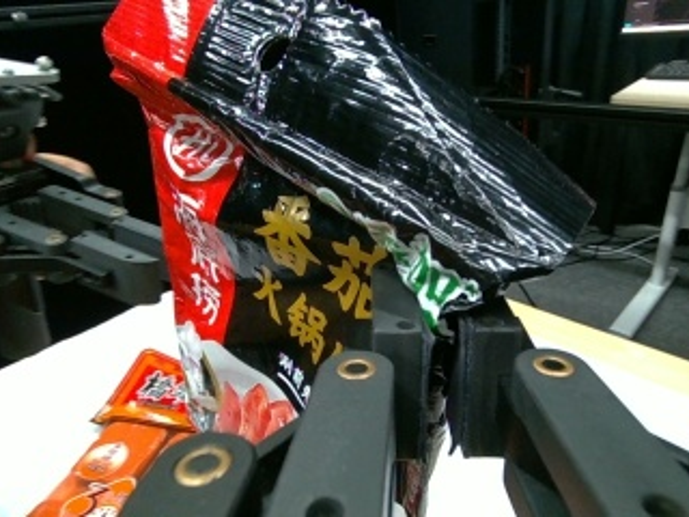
What's the distance from my viewpoint to the foil at [360, 216]?
94 mm
What's the distance from my viewpoint to pixel [567, 231]?
83 mm
What's the distance from my viewpoint to pixel [530, 52]?
1788 mm
What's the distance from my viewpoint to pixel [575, 72]?
1756 mm
